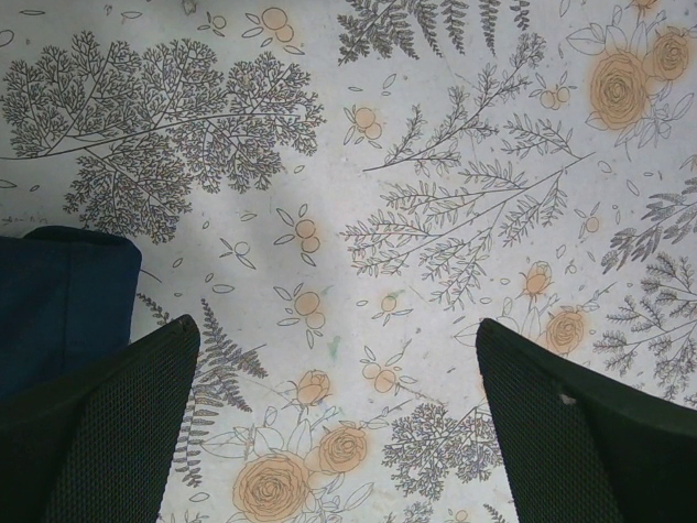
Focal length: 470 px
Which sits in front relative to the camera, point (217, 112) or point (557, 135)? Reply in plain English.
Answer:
The nearer one is point (217, 112).
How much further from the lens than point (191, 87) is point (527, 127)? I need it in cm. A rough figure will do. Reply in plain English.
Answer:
By about 5 cm.
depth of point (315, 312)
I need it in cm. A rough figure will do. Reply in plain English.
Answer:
Point (315, 312) sits about 24 cm away.
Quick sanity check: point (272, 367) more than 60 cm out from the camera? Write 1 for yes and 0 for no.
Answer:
0
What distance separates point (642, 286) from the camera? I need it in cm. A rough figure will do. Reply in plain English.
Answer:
Looks like 29 cm.
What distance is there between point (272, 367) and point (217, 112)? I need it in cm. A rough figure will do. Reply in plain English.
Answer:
It's about 12 cm.
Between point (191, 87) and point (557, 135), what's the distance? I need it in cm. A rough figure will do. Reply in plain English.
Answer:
Roughly 19 cm in a straight line.
